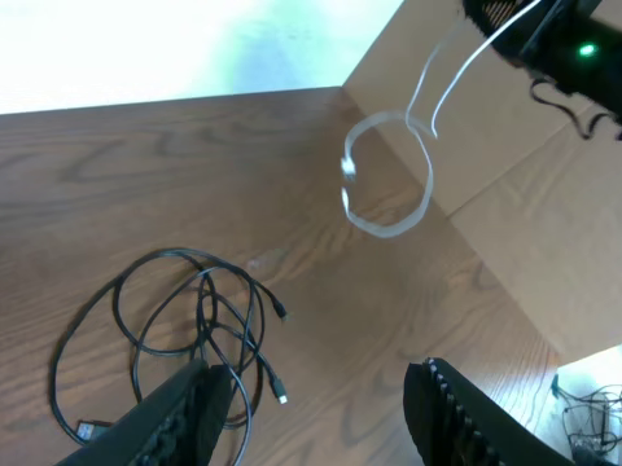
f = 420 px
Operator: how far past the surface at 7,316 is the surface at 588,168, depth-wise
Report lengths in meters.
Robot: 0.360 m.
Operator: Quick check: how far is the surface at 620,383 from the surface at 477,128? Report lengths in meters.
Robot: 2.808 m.
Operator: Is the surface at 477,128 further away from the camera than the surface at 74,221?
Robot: Yep.
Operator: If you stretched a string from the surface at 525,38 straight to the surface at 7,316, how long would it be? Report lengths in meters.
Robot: 0.530 m.
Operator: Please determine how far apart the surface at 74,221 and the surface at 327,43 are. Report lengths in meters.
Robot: 0.581 m.
